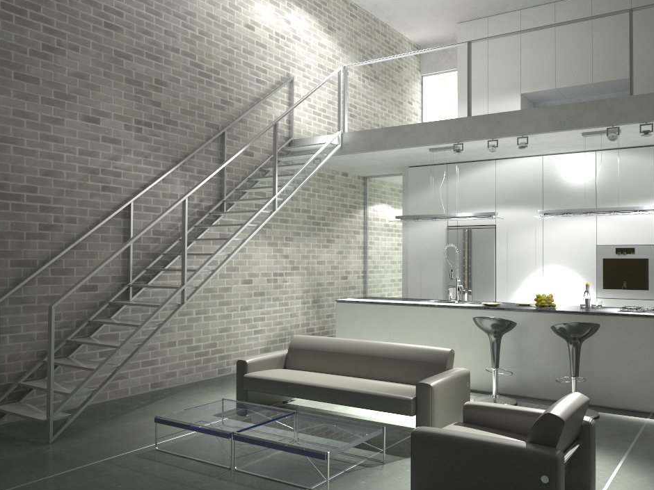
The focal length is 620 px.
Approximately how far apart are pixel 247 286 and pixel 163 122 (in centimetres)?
246

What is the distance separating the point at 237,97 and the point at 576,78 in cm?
587

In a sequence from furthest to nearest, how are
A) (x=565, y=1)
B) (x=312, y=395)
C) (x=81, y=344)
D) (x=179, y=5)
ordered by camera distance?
(x=565, y=1), (x=179, y=5), (x=81, y=344), (x=312, y=395)

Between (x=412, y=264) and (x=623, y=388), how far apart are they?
4010mm

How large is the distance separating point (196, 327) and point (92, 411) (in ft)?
5.82

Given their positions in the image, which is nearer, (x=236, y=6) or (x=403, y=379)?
(x=403, y=379)

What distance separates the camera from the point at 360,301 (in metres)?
7.99

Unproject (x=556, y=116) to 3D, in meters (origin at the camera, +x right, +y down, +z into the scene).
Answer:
(2.64, -1.48, 7.02)

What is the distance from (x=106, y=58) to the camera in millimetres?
6606

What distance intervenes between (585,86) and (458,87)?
2.26 meters

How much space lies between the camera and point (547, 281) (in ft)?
27.9

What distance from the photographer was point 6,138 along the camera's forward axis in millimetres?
5722

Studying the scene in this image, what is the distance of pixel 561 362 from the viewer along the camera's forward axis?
6549 mm

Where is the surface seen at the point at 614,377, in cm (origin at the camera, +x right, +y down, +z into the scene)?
(294, 136, 625)

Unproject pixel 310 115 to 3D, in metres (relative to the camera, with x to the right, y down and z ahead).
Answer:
(-0.25, -2.02, 9.65)

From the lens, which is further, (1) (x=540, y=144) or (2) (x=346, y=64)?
(2) (x=346, y=64)

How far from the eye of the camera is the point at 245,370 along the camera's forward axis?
19.6ft

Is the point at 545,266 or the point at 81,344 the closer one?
the point at 81,344

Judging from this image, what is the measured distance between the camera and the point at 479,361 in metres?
7.07

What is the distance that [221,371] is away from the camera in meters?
7.99

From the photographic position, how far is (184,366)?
7.47 m

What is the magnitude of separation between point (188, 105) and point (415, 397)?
15.1 ft

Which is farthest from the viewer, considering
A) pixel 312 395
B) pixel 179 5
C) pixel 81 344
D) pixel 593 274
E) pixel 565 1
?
pixel 565 1
